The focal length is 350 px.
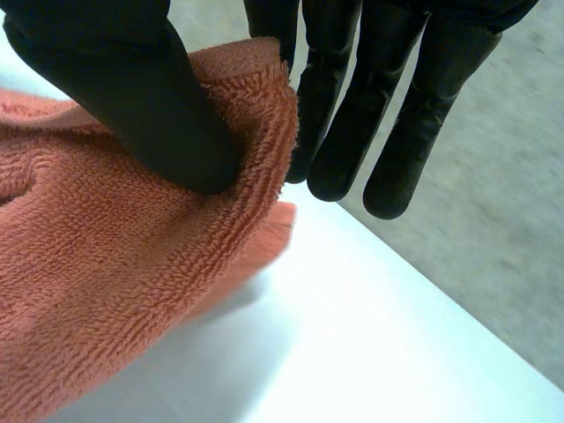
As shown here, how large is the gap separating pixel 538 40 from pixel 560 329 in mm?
457

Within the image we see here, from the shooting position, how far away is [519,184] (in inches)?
21.96

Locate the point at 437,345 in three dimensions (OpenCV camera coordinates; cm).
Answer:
(19.6, 17.0, 42.6)

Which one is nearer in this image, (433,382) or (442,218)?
(433,382)

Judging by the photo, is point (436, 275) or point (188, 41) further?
point (188, 41)

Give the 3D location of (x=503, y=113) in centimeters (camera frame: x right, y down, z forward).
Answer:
(36.2, -15.4, 55.4)

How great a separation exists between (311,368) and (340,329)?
0.226ft

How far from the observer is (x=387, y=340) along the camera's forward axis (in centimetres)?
36.2

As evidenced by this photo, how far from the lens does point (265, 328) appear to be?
27.8 cm

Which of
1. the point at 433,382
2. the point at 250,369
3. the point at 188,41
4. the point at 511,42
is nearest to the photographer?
the point at 250,369

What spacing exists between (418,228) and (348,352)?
0.39 m

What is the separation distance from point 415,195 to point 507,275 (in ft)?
0.66

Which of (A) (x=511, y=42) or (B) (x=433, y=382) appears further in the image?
(A) (x=511, y=42)

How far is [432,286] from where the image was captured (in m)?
0.61

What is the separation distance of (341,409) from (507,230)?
47.4 centimetres

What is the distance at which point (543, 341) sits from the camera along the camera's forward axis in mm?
573

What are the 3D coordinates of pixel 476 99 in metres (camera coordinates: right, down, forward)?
(0.326, -0.181, 0.568)

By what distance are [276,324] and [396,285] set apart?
0.939ft

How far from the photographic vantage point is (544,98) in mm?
528

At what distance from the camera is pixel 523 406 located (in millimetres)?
434

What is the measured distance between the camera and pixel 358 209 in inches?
26.87

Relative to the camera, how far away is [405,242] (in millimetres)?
651

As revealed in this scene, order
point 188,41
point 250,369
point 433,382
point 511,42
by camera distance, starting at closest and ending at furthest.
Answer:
1. point 250,369
2. point 433,382
3. point 511,42
4. point 188,41
